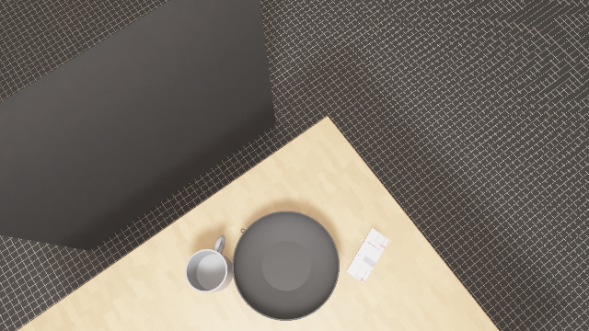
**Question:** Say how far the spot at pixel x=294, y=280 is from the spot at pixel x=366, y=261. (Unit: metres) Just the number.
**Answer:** 0.164

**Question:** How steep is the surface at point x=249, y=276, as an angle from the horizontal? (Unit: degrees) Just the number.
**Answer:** 32

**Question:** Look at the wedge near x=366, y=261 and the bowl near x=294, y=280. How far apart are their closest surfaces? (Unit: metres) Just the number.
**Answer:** 0.028

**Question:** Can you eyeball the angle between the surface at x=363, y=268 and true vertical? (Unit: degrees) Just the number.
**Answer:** 67

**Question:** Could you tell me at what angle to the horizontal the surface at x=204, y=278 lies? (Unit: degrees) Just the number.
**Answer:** 0

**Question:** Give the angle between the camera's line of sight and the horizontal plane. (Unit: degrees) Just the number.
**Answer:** 75

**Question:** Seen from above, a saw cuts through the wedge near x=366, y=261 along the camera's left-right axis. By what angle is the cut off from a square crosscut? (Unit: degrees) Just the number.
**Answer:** 34

